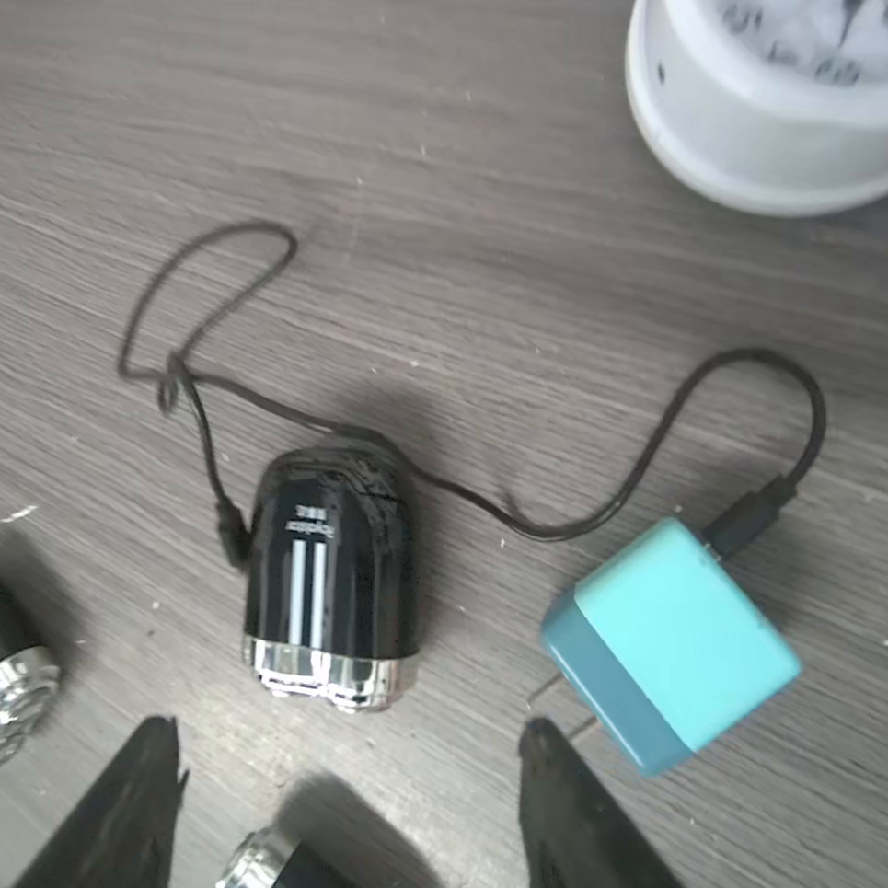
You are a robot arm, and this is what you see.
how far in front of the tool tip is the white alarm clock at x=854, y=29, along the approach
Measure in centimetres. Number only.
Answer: 8.0
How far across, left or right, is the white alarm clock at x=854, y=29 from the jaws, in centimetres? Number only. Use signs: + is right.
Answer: 9.6
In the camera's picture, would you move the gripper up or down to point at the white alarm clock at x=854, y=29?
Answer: up
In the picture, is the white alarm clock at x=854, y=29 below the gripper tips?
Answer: no
